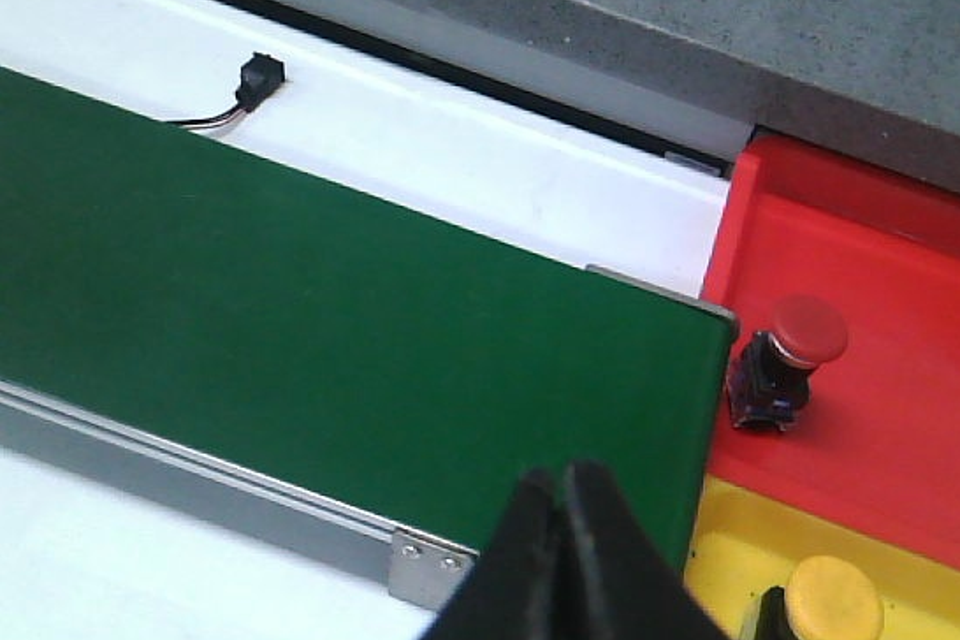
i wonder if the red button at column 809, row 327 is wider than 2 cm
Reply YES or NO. YES.
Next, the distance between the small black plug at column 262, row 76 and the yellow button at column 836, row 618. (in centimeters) 43.8
